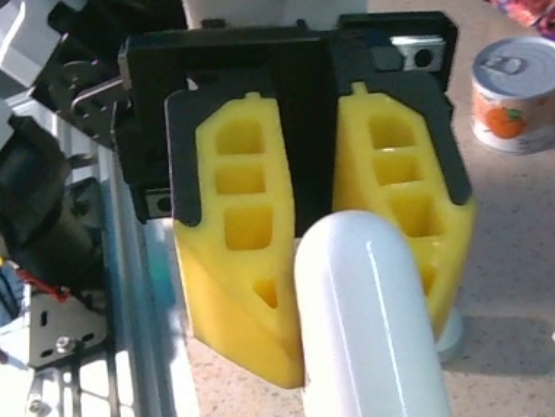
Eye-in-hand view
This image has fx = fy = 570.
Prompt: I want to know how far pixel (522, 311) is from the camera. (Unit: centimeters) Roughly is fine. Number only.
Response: 38

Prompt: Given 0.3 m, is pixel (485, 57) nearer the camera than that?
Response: no

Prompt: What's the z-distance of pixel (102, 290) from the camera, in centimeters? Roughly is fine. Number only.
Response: 48

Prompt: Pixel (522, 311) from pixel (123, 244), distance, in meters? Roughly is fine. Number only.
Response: 0.34

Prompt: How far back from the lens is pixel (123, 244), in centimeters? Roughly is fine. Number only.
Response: 52

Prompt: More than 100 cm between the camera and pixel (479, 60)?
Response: no

